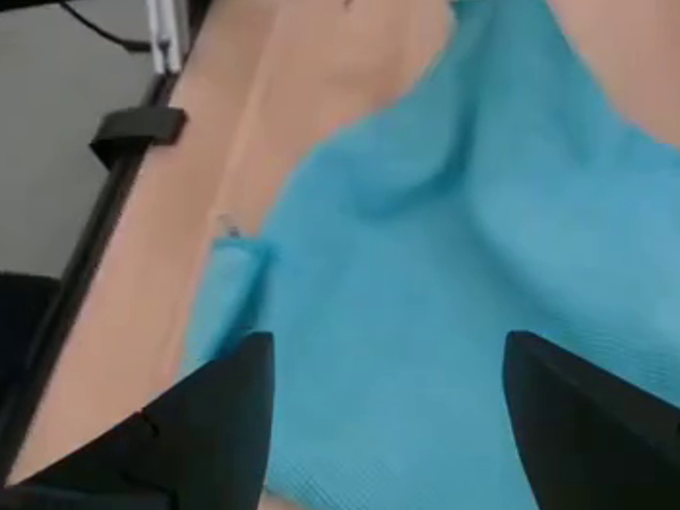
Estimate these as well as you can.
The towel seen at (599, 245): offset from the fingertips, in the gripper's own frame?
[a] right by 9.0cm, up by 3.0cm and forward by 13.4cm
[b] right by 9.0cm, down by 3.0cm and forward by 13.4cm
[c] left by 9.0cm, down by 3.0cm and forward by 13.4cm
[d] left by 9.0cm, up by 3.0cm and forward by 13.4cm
[b] right by 9.0cm, down by 3.0cm and forward by 13.4cm
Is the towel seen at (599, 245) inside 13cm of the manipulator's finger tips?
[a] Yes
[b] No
[b] No
